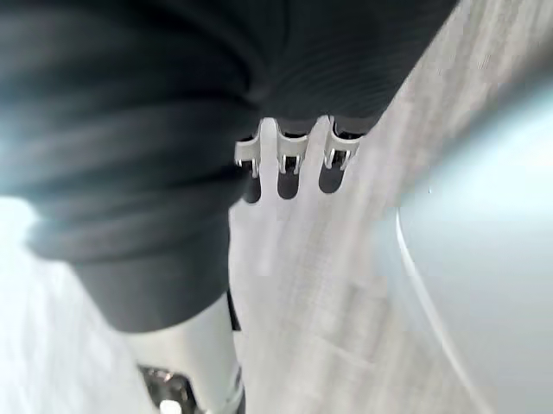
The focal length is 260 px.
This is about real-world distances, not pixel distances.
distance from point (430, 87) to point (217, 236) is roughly 61.4 centimeters
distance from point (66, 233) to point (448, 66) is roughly 65.7 centimeters
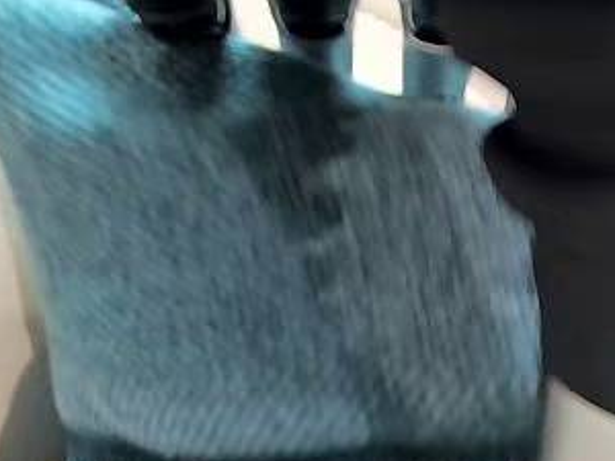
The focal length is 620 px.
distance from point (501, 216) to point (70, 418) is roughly 7.9 centimeters
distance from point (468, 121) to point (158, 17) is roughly 4.9 centimeters
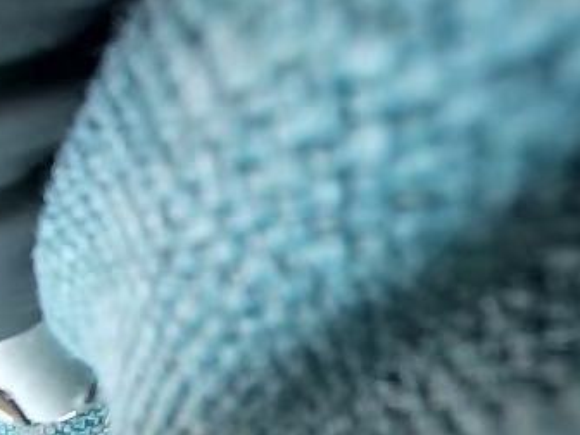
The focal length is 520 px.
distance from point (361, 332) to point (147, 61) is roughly 4.3 centimeters
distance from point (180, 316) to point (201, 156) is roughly 2.2 centimeters
